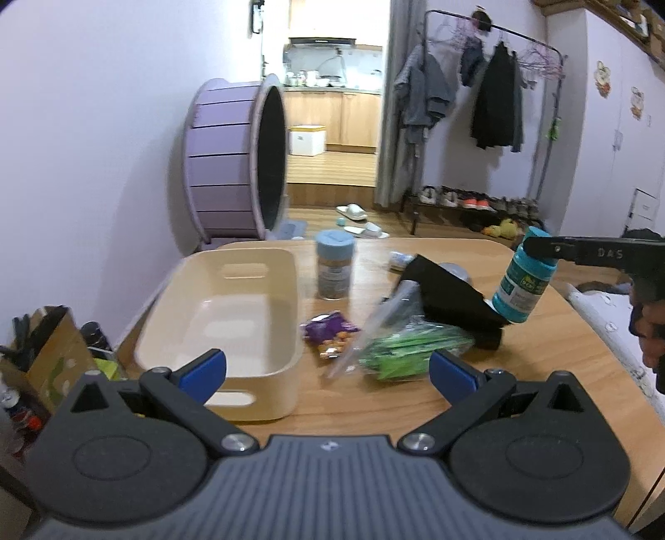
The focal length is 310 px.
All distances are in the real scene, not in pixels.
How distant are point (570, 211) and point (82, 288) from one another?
2.581m

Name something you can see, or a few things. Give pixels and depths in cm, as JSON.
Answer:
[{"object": "container", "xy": [233, 316], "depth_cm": 36.4}, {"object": "blurred jar", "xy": [335, 266], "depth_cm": 37.9}, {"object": "tabletop", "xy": [540, 353], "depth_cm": 31.6}, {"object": "snack packets", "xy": [333, 337], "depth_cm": 32.6}]

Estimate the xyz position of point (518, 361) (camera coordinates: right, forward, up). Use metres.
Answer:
(0.225, 0.308, -0.098)

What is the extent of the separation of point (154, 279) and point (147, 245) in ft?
0.480

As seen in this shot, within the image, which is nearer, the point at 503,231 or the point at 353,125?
the point at 503,231

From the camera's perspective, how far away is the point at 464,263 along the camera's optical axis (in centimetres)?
50.5

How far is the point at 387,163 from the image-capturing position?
1.967m

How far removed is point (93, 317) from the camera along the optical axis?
0.730m

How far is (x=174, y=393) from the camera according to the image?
3.07 inches

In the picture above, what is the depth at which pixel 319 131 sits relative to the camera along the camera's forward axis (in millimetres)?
3125

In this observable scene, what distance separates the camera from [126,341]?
34.82 inches

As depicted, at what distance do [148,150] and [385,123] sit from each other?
1499mm

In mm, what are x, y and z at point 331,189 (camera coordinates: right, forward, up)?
(24, 2210, 659)

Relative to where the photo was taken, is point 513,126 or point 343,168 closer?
point 513,126

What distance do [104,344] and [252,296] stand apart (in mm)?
600

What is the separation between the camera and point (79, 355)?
1.716ft

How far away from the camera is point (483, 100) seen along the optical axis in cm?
157.2

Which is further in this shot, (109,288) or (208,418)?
(109,288)
